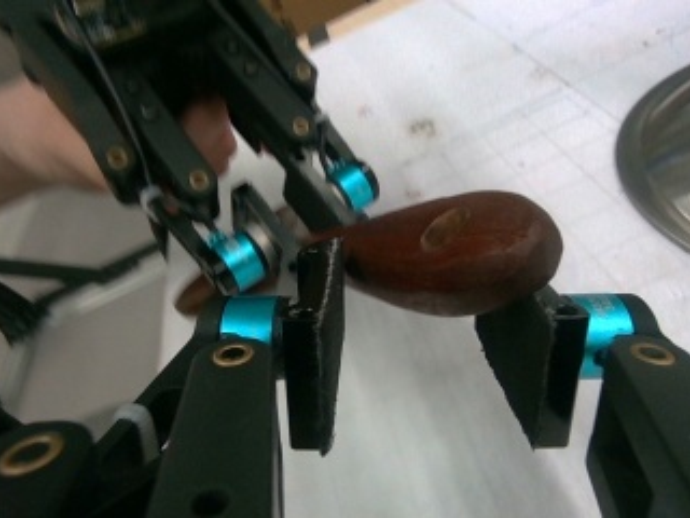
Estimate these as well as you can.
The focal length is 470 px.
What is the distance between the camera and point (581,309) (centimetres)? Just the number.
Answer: 7.0
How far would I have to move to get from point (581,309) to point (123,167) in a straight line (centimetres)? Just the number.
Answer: 11.7
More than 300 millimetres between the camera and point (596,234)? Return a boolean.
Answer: False
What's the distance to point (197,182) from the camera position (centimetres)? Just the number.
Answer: 13.6
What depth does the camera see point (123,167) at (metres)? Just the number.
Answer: 0.129
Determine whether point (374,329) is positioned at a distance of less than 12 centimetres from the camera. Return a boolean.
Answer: False
